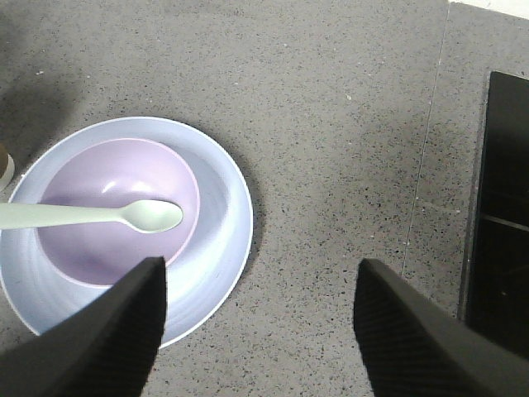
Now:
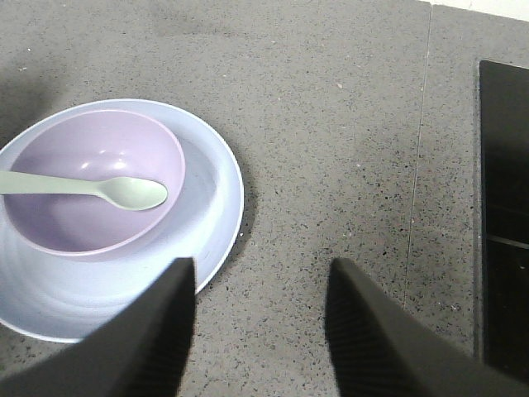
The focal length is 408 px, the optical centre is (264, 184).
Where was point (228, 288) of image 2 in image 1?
[237, 304]
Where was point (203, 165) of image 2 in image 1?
[215, 185]
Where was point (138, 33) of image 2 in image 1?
[150, 33]
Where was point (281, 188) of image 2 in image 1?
[287, 207]
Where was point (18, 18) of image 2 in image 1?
[31, 13]
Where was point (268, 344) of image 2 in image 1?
[272, 358]
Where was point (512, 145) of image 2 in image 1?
[511, 168]
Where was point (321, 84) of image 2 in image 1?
[330, 95]
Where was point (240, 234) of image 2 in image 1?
[249, 253]
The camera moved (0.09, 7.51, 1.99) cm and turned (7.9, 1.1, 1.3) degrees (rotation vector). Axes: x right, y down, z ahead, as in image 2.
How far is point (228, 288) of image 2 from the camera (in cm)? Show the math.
Same point in image 1: (237, 304)
Lens distortion: small
Corrected for the turn = (237, 304) rotated by (-7.9, -1.1, -1.3) degrees = (231, 369)
Parallax in y = 369 - 288 = 81 px
Pixels from centre = 369 - 184 = 185 px
Depth = (focal length × move down - pixels from centre × move ahead) / parallax = (408 × 7.51 - 185 × 1.99) / 81 = (3064.08 - 368.15) / 81 = 2695.93 / 81 = 33.3 cm
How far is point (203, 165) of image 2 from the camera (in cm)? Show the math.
Same point in image 1: (215, 185)
Lens distortion: small
Corrected for the turn = (215, 185) rotated by (-7.9, -1.1, -1.3) degrees = (207, 243)
Parallax in y = 243 - 165 = 78 px
Pixels from centre = 243 - 184 = 59 px
Depth = (focal length × move down - pixels from centre × move ahead) / parallax = (408 × 7.51 - 59 × 1.99) / 78 = (3064.08 - 117.41) / 78 = 2946.67 / 78 = 37.8 cm
